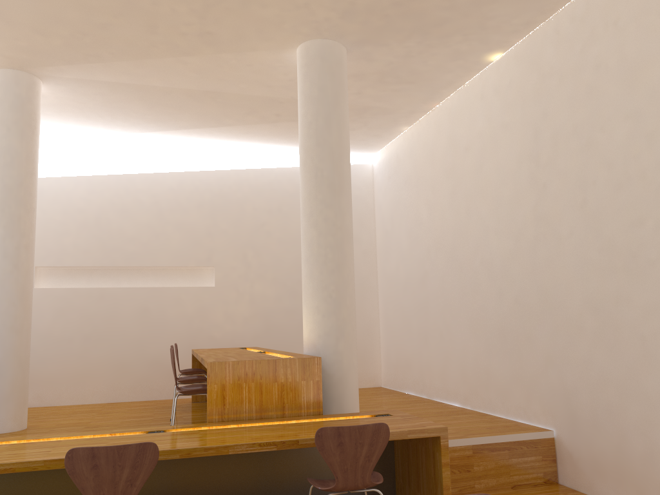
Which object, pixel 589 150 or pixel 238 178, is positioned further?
pixel 238 178

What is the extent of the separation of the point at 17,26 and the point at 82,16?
0.61 metres

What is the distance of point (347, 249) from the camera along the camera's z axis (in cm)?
453

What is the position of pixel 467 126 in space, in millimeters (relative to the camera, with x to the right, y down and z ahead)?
(1339, -1176, 5561)

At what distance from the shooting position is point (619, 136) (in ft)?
12.0

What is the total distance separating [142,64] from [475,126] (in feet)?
10.3

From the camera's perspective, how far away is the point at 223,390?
3688 millimetres

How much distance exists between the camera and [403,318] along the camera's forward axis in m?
7.07

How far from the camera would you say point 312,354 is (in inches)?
173

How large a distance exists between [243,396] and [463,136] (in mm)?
3385

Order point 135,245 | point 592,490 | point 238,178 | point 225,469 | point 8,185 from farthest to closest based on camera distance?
1. point 238,178
2. point 135,245
3. point 8,185
4. point 592,490
5. point 225,469

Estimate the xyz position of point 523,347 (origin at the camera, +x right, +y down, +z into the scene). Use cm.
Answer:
(157, 81, 464)

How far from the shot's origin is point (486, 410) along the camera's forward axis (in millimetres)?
5183

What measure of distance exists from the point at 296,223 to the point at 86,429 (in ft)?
12.4

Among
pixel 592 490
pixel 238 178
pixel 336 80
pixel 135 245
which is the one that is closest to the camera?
pixel 592 490

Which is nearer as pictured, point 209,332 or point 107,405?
point 107,405

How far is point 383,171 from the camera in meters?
7.80

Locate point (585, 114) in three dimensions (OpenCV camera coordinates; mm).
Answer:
(1773, -923, 3966)

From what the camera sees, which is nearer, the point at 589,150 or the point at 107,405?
the point at 589,150

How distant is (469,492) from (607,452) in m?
0.96

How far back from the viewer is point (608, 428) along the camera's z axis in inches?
147

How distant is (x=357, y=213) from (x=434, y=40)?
3556 mm

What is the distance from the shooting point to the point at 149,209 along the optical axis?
7284 millimetres
